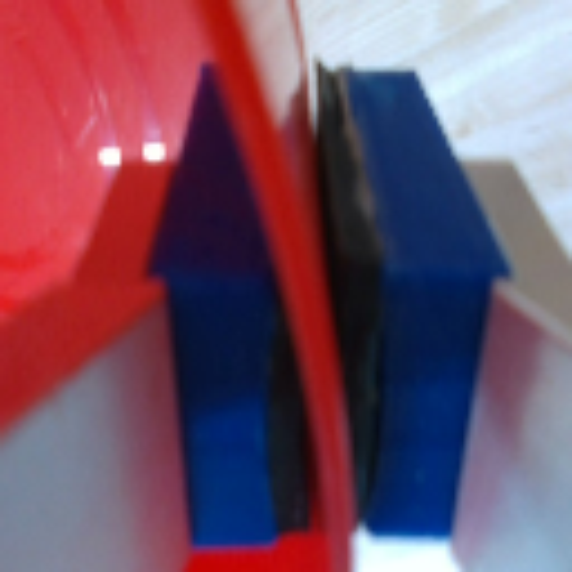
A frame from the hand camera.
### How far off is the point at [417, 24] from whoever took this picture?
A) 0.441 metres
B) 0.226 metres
B

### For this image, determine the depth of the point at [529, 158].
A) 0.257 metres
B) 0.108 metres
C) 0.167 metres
A

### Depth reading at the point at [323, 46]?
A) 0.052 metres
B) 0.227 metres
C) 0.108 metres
B

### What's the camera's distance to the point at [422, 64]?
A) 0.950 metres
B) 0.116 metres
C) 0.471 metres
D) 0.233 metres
D

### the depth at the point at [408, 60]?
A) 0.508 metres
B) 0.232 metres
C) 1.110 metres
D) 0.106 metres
B

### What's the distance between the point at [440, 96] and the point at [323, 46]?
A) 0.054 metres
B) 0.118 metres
A

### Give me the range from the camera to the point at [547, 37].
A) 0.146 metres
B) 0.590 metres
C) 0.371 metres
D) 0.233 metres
D

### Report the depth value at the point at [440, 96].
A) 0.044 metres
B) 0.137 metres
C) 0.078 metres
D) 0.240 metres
D

